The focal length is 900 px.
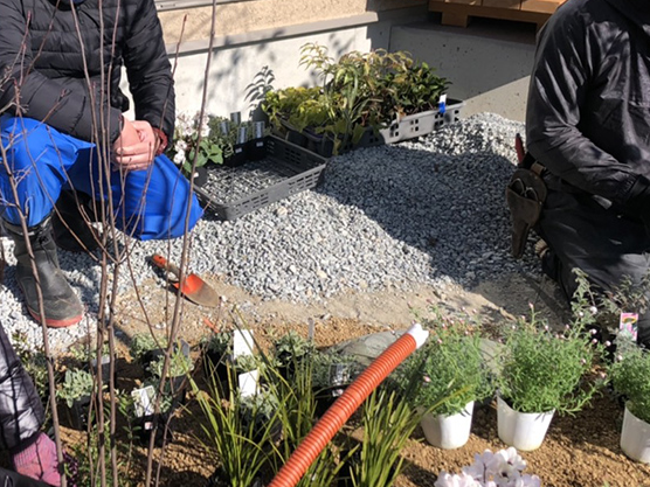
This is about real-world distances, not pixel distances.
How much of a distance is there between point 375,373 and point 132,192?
5.76 ft

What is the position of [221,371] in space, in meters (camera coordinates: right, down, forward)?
(-0.32, 0.39, 2.75)

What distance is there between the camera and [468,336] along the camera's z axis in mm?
2747

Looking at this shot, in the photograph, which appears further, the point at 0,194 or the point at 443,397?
the point at 0,194

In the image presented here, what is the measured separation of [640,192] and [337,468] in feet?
5.70

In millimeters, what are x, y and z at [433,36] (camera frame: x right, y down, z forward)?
(629, -1215, 5347)

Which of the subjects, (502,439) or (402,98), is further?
(402,98)

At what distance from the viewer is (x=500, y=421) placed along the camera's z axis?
8.73ft

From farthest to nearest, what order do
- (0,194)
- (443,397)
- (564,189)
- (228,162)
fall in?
1. (228,162)
2. (564,189)
3. (0,194)
4. (443,397)

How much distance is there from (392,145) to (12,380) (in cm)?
295

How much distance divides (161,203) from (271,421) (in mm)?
1318

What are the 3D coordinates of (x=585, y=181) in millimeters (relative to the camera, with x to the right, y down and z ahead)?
(932, -227, 3382)

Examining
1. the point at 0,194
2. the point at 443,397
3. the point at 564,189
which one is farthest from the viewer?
the point at 564,189

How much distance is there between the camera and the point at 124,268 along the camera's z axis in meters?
3.66

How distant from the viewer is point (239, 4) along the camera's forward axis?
185 inches

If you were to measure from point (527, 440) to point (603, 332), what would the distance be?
28.3 inches

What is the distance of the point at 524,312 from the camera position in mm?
3664

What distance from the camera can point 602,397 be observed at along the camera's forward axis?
9.75 feet

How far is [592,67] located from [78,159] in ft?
6.27

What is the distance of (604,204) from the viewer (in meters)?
3.49

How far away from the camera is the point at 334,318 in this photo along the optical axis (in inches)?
138

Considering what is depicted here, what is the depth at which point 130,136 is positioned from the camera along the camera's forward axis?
3226 millimetres

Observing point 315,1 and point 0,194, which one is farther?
point 315,1
